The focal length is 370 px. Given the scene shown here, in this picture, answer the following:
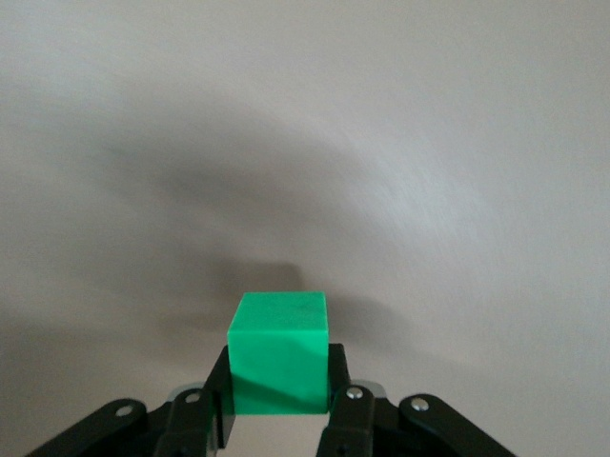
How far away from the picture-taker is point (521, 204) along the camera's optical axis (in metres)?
0.186

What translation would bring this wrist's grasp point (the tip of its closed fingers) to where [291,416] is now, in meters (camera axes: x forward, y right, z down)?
(0.043, 0.002, 0.046)

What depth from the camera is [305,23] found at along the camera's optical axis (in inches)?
6.97

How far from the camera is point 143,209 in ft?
0.632

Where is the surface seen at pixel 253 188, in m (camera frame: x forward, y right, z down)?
(0.189, -0.028, -0.021)

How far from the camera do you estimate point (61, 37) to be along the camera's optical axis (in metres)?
0.182

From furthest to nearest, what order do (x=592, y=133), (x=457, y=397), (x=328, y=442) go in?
(x=457, y=397)
(x=592, y=133)
(x=328, y=442)

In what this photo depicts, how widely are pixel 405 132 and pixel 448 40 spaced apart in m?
0.048

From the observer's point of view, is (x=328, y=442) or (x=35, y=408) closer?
(x=328, y=442)

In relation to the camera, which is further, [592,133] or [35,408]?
[35,408]

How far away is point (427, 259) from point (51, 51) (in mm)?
217

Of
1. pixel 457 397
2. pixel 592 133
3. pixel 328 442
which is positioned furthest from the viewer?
pixel 457 397

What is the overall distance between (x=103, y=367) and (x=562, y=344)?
253 millimetres

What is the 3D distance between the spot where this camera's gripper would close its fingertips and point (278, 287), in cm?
4.4

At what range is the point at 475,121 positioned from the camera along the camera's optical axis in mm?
181

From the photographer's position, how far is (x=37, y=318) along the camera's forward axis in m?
0.203

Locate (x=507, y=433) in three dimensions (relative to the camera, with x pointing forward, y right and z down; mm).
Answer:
(204, 112, 114)

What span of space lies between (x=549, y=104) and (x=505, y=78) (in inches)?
0.99

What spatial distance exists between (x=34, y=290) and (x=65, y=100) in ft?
0.342

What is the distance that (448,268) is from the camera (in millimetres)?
192

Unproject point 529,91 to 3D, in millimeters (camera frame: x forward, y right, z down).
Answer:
(178, 108, -67)

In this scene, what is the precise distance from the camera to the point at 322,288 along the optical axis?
0.642 feet

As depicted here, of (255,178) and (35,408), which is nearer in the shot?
(255,178)

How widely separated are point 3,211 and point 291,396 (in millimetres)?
183

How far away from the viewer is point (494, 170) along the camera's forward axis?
0.184 m

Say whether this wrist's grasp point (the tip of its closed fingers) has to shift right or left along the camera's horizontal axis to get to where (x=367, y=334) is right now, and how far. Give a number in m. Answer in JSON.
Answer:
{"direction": "right", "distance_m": 0.043}

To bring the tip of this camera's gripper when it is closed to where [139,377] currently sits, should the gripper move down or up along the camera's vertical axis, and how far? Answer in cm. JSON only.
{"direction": "down", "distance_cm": 2.4}
